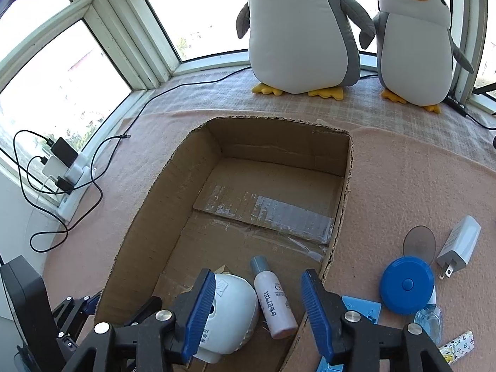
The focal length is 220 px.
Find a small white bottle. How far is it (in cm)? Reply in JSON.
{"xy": [283, 325], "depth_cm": 13.8}
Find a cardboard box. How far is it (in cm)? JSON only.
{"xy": [245, 187], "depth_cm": 23.5}
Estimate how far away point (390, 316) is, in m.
0.15
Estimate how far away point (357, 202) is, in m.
0.20
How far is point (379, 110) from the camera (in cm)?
24.9
